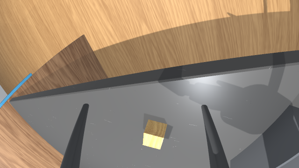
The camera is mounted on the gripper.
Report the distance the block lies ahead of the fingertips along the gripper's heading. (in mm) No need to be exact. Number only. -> 18
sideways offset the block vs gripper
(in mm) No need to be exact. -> right 11
